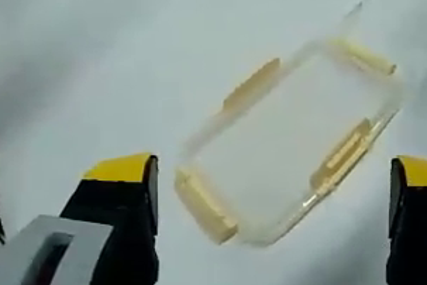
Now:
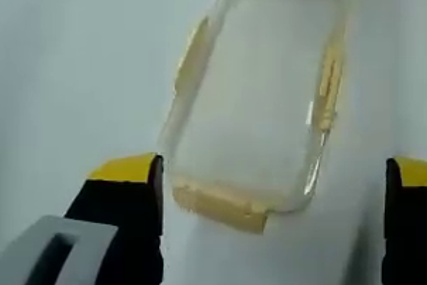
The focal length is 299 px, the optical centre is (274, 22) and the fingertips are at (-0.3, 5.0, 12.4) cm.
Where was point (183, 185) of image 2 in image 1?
[187, 175]
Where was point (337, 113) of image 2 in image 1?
[339, 186]
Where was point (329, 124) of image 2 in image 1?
[325, 193]
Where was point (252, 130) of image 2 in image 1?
[264, 164]
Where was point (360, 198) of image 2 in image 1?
[318, 258]
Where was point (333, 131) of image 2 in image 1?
[327, 200]
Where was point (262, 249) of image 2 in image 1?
[218, 258]
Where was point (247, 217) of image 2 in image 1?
[217, 224]
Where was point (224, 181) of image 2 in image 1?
[219, 190]
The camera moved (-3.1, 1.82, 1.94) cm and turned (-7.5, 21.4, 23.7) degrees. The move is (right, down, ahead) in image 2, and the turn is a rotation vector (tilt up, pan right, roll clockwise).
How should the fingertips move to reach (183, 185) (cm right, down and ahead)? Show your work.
In image 1: (187, 175)
Lens distortion: too large to triangulate
Depth ≈ 16.7 cm
Right of the camera ≈ -5.9 cm
Down from the camera ≈ 10.5 cm
From the fingertips = (right, down, depth) − fingertips = (-5.9, 10.5, 16.7) − (-0.3, 5.0, 12.4) = (-5.6, 5.5, 4.3) cm
Between the fingers? no
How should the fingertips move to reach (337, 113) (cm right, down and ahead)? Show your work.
In image 1: (339, 186)
Lens distortion: too large to triangulate
Depth ≈ 19.2 cm
Right of the camera ≈ 4.2 cm
Down from the camera ≈ 6.1 cm
From the fingertips = (right, down, depth) − fingertips = (4.2, 6.1, 19.2) − (-0.3, 5.0, 12.4) = (4.5, 1.1, 6.8) cm
Between the fingers? no
